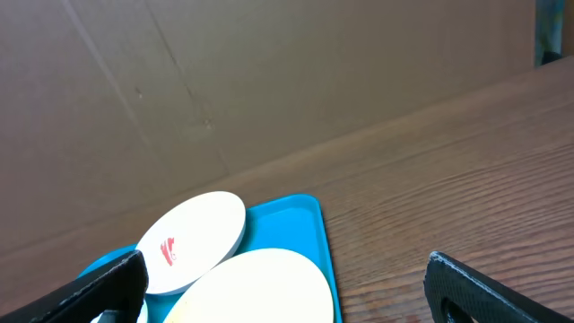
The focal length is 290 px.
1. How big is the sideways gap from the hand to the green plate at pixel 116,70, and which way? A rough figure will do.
I'd need a view that shows the green plate, and this one doesn't.
